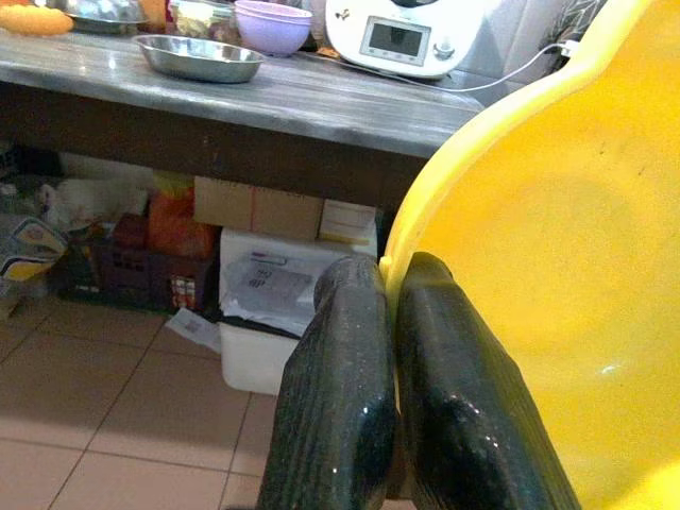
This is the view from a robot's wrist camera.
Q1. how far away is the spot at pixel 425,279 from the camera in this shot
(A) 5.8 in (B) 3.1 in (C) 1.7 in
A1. (B)

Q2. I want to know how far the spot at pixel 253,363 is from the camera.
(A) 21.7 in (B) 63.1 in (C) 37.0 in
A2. (C)

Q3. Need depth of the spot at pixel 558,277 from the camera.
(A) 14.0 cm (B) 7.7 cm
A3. (A)

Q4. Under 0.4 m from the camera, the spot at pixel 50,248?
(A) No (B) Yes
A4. (A)

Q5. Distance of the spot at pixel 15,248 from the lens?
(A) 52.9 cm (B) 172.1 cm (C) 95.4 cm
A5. (C)

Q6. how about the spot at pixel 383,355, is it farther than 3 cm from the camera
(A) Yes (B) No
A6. (A)

